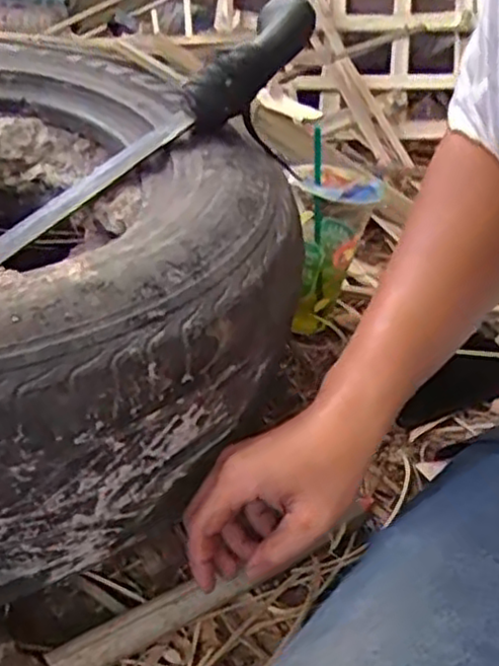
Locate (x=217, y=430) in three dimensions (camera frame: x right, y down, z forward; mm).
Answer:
(-21, 62, 443)

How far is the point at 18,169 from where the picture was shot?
66.7 centimetres

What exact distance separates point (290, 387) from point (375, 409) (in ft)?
0.840

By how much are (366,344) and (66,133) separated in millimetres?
390

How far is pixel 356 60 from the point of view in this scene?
1162 millimetres

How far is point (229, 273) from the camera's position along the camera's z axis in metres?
0.432

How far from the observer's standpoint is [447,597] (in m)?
0.327

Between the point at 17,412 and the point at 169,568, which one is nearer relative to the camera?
the point at 17,412

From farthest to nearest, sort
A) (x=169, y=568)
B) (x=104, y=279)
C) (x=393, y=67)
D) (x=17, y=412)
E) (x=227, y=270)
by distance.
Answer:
(x=393, y=67)
(x=169, y=568)
(x=227, y=270)
(x=104, y=279)
(x=17, y=412)

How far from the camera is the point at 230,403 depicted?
0.443m

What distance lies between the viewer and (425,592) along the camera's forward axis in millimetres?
332

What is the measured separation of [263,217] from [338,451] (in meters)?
0.172

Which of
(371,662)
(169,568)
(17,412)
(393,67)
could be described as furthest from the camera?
(393,67)

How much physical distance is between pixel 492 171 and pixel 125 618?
349mm

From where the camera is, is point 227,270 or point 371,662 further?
point 227,270

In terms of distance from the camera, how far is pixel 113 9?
139.8 centimetres

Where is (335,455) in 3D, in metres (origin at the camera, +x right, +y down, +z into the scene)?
(0.050, 0.072, 0.409)

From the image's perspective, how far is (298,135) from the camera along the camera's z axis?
1018 millimetres

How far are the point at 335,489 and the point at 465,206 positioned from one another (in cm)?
18.5

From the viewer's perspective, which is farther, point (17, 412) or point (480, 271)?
point (480, 271)

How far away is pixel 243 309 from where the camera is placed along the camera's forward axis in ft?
1.413

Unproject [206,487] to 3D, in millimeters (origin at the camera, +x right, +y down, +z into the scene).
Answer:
(-25, 91, 413)

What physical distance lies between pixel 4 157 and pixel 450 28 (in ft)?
2.787
